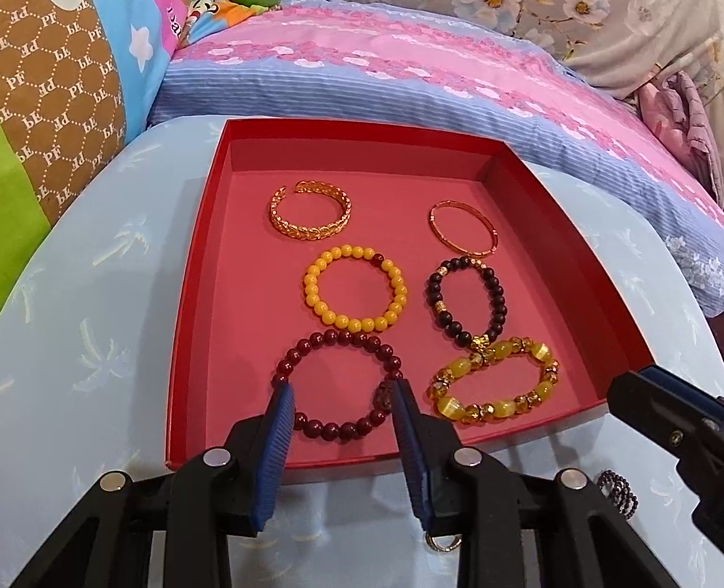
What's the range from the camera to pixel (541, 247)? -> 253 mm
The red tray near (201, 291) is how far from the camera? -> 167 mm
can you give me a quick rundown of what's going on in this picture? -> a gripper is reaching over a shallow red tray with several pieces of jewellery laid out in it, mostly beaded bracelets. the tray sits on a pale blue patterned surface, with pink and blue striped fabric behind it. a couple of small items are lying outside the tray near the gripper.
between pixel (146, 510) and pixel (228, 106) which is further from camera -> Pixel (228, 106)
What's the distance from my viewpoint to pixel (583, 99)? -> 700 mm
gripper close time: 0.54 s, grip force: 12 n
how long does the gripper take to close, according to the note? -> 0.54 s
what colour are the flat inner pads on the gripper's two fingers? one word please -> blue
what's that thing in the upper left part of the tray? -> it's a gold bangle with a chain-like pattern and an open gap.
